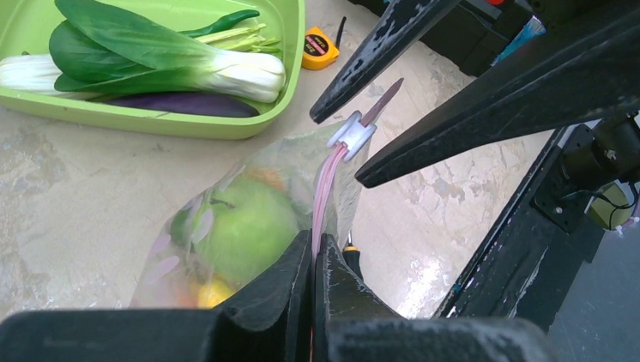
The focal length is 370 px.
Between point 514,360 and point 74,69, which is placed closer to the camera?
point 514,360

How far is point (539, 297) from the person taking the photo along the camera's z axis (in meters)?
0.455

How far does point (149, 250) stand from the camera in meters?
0.398

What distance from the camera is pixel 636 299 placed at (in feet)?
1.577

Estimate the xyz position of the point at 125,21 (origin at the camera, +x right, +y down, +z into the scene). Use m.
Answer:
(-0.196, -0.161, 0.378)

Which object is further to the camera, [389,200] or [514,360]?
[389,200]

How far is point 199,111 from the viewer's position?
0.419 meters

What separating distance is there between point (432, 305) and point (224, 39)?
1.408 feet

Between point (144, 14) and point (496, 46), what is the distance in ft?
1.592

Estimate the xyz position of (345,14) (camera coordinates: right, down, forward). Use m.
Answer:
(0.041, -0.267, 0.586)

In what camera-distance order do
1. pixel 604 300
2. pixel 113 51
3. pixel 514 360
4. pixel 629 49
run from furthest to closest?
pixel 604 300 → pixel 113 51 → pixel 629 49 → pixel 514 360

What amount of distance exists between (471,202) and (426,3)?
461 mm

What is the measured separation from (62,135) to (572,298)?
2.143ft

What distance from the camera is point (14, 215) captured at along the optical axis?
38.6cm

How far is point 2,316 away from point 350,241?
0.343 metres

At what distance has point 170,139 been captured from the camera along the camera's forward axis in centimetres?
45.0

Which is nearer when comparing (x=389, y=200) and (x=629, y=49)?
(x=629, y=49)

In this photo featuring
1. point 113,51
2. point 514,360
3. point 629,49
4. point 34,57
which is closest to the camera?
point 514,360

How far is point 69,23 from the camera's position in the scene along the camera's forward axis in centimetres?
36.0

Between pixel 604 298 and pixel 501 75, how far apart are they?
1.767ft

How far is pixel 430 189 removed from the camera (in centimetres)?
49.3

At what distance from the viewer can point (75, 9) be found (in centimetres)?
36.0

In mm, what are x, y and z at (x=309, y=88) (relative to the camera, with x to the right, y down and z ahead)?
(-14, -129, 518)
